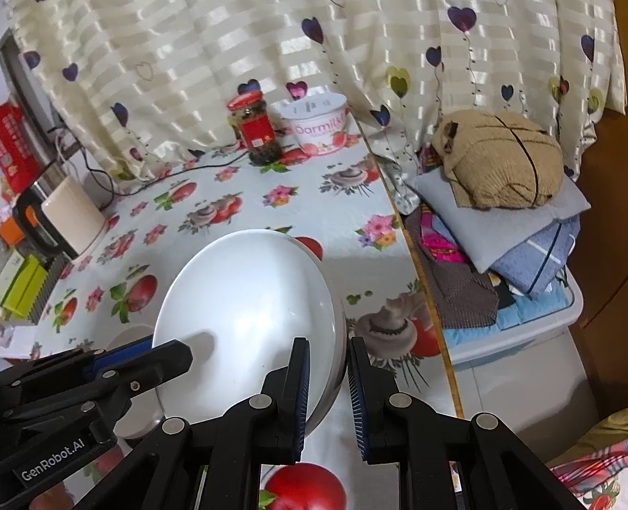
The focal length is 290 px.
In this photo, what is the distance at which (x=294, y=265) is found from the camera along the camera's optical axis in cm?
14.7

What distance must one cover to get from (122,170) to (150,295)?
0.440 meters

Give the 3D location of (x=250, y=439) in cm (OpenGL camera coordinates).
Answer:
(-1.7, -4.7, -6.0)

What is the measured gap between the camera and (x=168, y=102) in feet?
1.610

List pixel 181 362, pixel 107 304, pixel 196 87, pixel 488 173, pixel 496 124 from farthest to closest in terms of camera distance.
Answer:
pixel 196 87 > pixel 496 124 > pixel 488 173 > pixel 107 304 > pixel 181 362

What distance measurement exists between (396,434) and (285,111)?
0.502 m

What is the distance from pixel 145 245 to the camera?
450 mm

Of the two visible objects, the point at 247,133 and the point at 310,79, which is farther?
the point at 310,79

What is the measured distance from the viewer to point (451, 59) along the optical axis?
0.463 m

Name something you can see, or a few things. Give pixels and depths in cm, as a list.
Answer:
- folded clothes (501,216): 46.5 cm

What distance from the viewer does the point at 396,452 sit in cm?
6.1

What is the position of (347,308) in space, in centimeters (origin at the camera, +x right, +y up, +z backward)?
(3.2, -5.1, -26.7)

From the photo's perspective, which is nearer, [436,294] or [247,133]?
[247,133]

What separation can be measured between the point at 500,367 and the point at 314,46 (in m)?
1.024

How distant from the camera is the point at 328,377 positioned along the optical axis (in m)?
0.106

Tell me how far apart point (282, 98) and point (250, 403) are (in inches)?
23.23

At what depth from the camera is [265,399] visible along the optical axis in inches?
2.96

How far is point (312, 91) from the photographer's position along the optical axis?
21.47 inches
